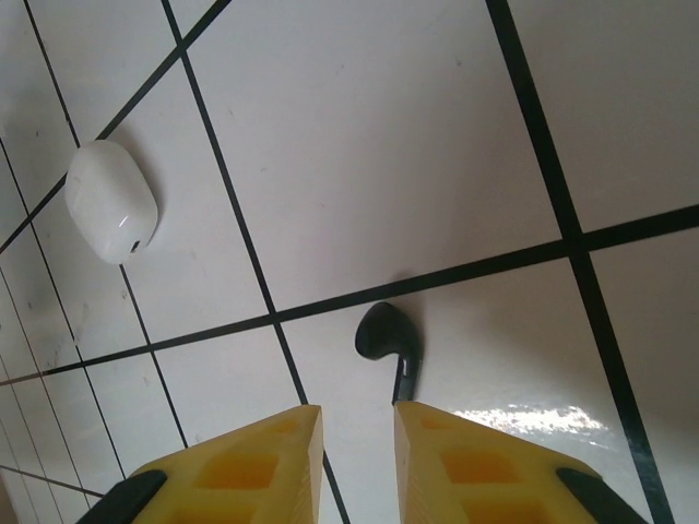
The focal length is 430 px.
Nearer to camera: point (389, 194), or point (292, 423)?
point (292, 423)
From this vantage point, how far off is point (667, 278)?
3.2 inches
How much more depth does point (138, 126) have than point (486, 313)?
2.8 inches
What's the depth of point (153, 479) in this frame?
2.4 inches
Estimate how far from the lens point (409, 153) is.
4.2 inches
What distance is there between point (292, 423) and point (667, 278)?
3.0 inches
If I drew a straight line from point (138, 126) to point (389, 194), how long would it be?
4.8 inches
